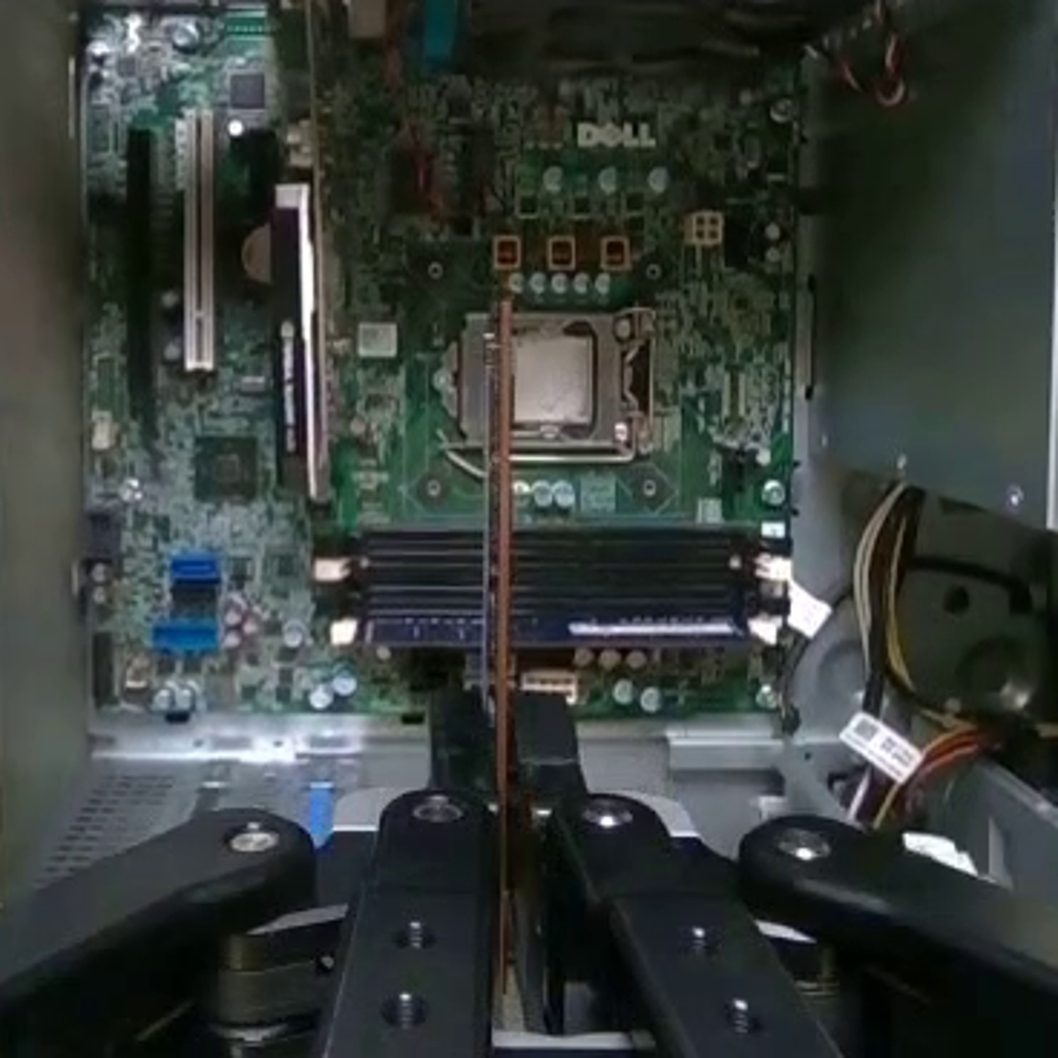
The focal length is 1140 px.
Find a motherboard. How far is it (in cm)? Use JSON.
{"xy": [317, 214], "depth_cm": 32.1}
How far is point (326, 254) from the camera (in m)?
0.33
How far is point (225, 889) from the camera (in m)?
0.10
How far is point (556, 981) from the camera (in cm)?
11.2
